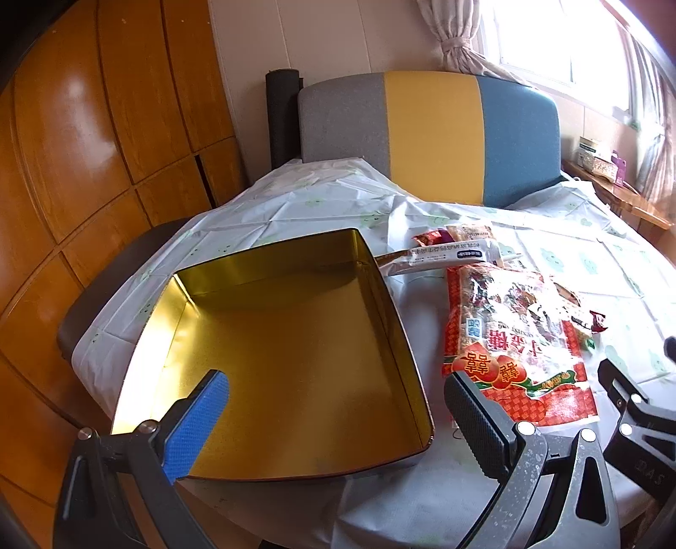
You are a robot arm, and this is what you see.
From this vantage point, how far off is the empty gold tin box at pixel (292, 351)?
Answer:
26.1 centimetres
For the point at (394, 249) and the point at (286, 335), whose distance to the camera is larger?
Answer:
the point at (394, 249)
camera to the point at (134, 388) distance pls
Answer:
20.3 centimetres
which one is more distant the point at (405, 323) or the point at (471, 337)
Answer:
the point at (405, 323)
